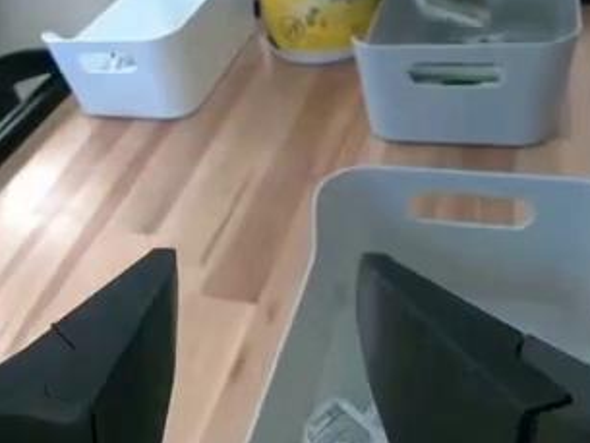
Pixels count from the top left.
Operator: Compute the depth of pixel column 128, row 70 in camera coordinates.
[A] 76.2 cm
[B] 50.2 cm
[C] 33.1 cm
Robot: [B] 50.2 cm
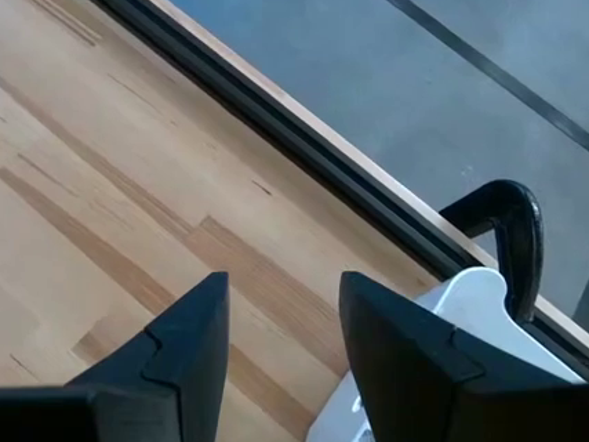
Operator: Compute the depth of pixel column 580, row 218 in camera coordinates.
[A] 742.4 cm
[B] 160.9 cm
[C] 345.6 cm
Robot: [B] 160.9 cm
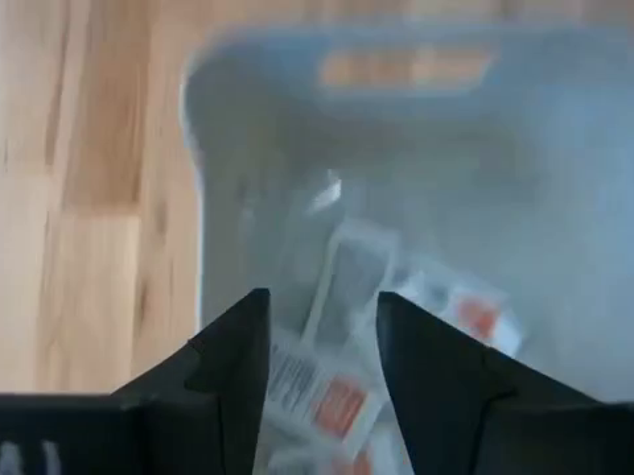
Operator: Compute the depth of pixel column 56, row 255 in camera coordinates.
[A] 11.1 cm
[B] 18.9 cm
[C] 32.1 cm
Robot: [B] 18.9 cm
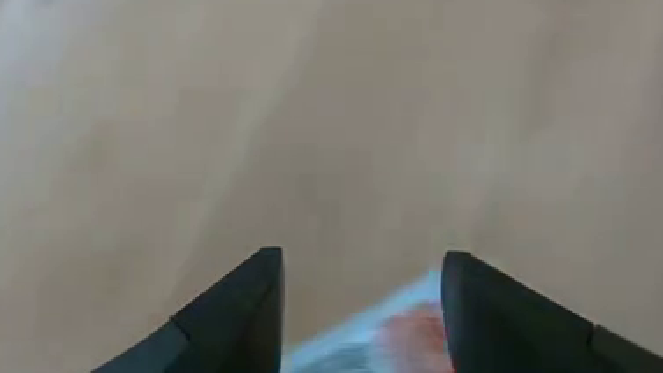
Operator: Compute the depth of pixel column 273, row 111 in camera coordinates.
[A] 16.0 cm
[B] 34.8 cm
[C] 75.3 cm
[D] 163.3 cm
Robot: [A] 16.0 cm
